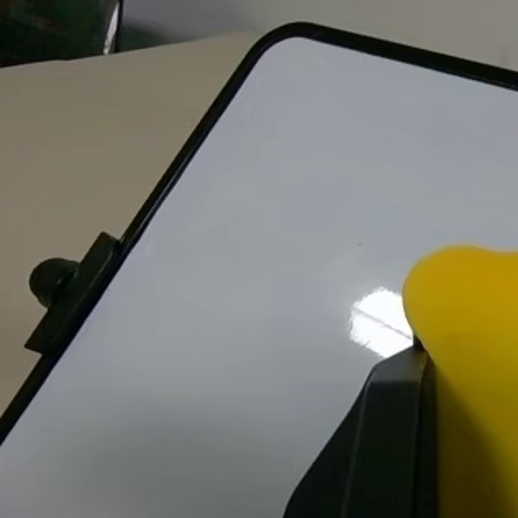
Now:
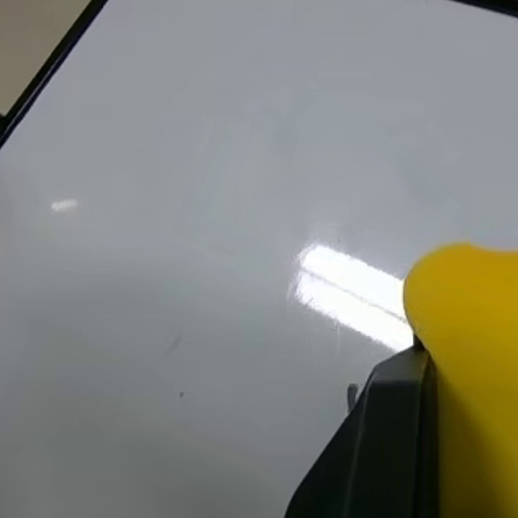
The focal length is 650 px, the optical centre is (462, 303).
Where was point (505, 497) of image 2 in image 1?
moved
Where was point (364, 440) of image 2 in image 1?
on the gripper
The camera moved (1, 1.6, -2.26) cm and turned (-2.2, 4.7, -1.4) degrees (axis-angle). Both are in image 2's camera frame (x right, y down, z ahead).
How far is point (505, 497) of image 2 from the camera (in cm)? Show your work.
Same point in image 1: it moved, so can't triangulate
Estimated depth ~ 9.0 cm
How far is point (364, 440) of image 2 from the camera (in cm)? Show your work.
Same point in image 1: it moves with the camera, so can't triangulate
Estimated depth ~ 7.2 cm
